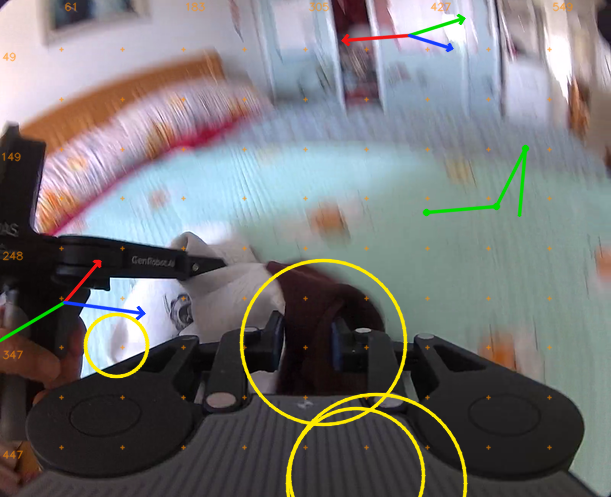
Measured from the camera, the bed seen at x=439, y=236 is 45.6 centimeters away.
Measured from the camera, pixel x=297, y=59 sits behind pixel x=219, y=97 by 81.2 centimeters.
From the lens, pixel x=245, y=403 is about 5.6 centimeters away.
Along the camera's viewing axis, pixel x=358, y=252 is 46.2 centimeters out.
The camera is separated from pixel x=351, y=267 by 43.6 centimeters.
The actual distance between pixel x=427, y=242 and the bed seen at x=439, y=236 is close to 2.8 centimeters.
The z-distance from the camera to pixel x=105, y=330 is 39.4 centimeters.
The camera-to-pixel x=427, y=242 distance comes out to 45.3 centimeters.
